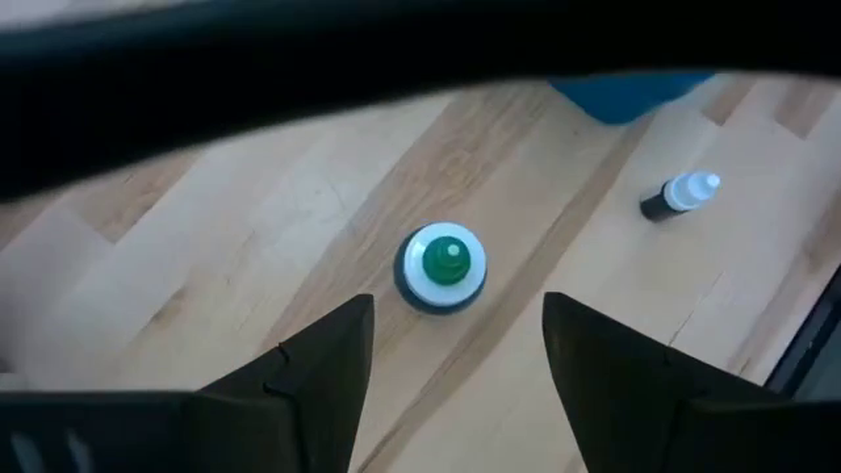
in the photo, does the green bottle at (443, 267) have to go down or up to get to the small dark bottle at (680, 196)? -> Up.
Which way does the green bottle at (443, 267) need to move relative to the camera to reach the small dark bottle at (680, 196), farther or closer? -> Farther.
Determine if the small dark bottle at (680, 196) sits right or left of the green bottle at (443, 267) in the picture. -> Right.
Is the small dark bottle at (680, 196) narrow enough to fit between the fingers when they open to 3 cm? Yes or no? -> Yes.
